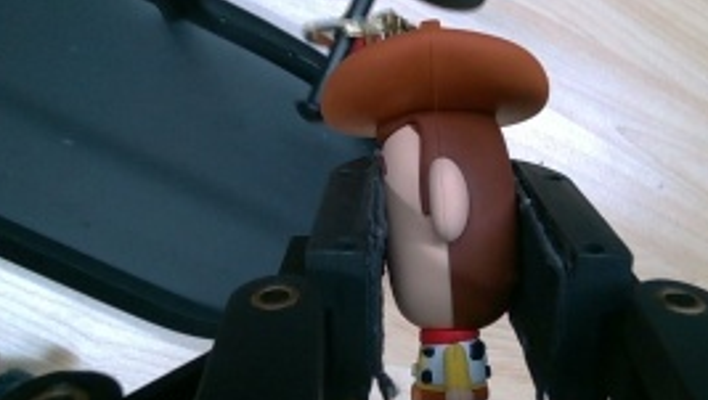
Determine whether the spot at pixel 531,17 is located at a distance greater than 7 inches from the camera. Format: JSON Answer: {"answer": true}
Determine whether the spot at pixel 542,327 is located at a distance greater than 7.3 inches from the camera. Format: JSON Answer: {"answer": false}
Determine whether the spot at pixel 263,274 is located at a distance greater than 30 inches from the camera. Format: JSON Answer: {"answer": false}
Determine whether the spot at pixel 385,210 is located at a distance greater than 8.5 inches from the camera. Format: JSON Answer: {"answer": false}
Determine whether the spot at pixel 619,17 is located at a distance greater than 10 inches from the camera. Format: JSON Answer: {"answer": true}
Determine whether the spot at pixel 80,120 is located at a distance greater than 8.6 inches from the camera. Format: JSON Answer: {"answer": true}
